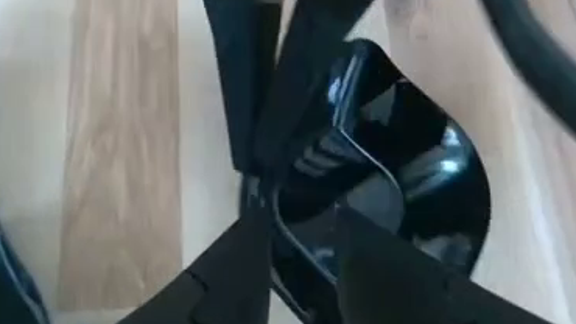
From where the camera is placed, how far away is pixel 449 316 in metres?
0.064

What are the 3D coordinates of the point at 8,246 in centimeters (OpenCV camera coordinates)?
(-10.4, 3.2, 18.4)

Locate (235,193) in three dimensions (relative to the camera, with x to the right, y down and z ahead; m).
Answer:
(-0.020, 0.012, 0.189)

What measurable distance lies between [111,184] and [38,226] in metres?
0.031

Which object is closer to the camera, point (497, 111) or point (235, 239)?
point (235, 239)

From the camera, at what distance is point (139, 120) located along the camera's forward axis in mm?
199

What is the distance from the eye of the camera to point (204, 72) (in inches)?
8.04

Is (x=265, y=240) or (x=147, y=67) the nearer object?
(x=265, y=240)

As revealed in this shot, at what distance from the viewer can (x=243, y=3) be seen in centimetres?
12.9

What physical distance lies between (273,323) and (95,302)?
6.4 cm

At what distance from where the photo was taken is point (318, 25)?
126 millimetres

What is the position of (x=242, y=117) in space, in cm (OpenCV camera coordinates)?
(-1.3, -1.3, 14.4)

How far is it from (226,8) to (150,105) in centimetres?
8.2

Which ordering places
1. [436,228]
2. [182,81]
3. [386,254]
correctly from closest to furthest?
[386,254] < [436,228] < [182,81]

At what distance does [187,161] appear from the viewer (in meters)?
0.194

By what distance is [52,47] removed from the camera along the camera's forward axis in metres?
0.209

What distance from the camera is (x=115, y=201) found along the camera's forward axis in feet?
0.621

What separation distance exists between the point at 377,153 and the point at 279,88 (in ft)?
0.146

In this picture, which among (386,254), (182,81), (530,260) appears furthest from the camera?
(182,81)

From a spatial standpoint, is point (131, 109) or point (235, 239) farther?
point (131, 109)

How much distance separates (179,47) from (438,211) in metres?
0.121

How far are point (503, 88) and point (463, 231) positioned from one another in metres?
0.071

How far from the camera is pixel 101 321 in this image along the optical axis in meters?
0.177
